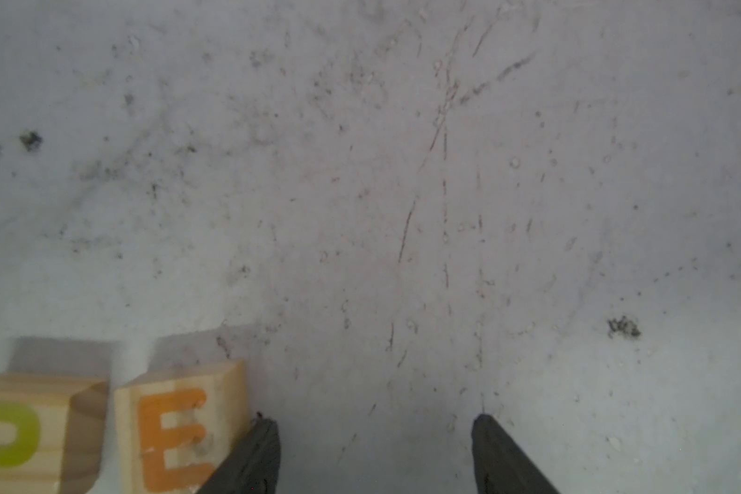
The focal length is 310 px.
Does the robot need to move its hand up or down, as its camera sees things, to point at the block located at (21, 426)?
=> up
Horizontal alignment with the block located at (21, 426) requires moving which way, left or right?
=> left
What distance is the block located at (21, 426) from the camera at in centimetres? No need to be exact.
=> 8
